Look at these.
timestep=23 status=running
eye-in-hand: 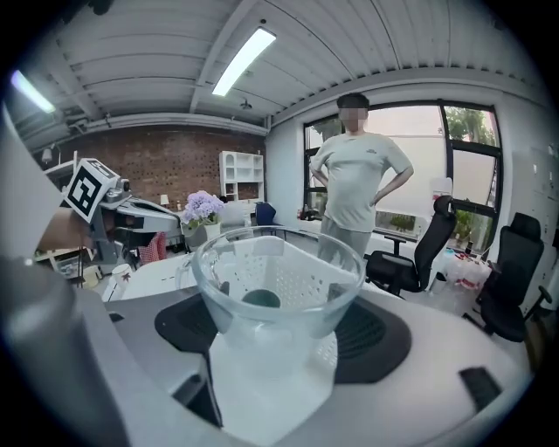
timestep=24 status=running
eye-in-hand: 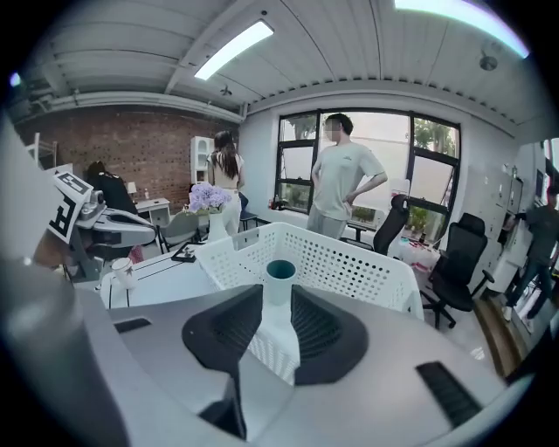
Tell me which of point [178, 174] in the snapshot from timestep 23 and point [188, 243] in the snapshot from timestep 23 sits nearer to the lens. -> It's point [188, 243] in the snapshot from timestep 23.
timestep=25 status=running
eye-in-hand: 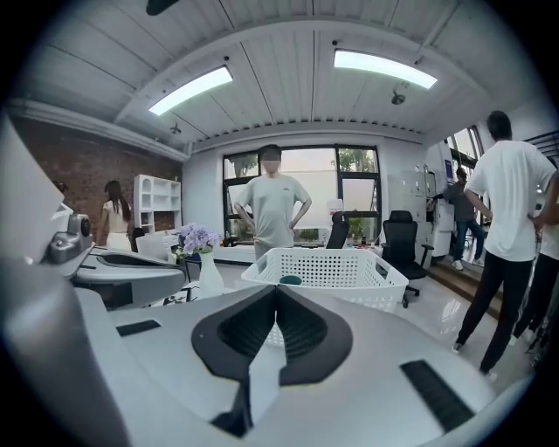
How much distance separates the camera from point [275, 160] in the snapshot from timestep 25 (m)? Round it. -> Roughly 1.1 m.
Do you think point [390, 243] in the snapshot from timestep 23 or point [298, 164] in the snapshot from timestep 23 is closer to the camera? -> Should be point [390, 243] in the snapshot from timestep 23.
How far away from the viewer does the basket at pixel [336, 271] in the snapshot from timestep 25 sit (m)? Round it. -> Estimated at 0.4 m.
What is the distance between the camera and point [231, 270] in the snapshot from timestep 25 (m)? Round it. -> Looks like 2.5 m.
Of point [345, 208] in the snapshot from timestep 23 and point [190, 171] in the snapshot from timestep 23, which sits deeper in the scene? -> Probably point [190, 171] in the snapshot from timestep 23.
